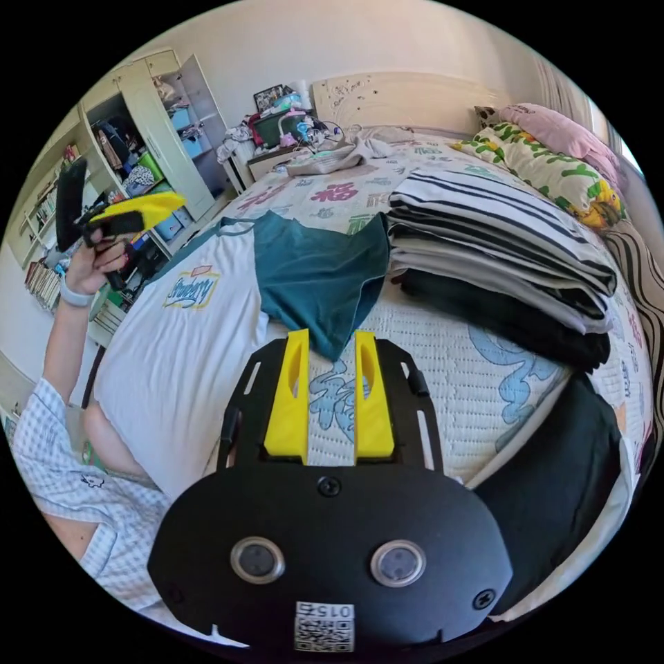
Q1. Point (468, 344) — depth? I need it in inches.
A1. Its depth is about 6.2 inches.

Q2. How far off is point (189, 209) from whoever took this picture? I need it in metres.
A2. Roughly 1.335 metres from the viewpoint.

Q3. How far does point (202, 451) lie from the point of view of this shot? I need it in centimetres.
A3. Looks like 16.4 centimetres.

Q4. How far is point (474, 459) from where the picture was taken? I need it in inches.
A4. Depth: 4.6 inches.

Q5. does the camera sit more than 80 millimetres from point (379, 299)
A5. yes

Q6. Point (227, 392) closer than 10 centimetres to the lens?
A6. no

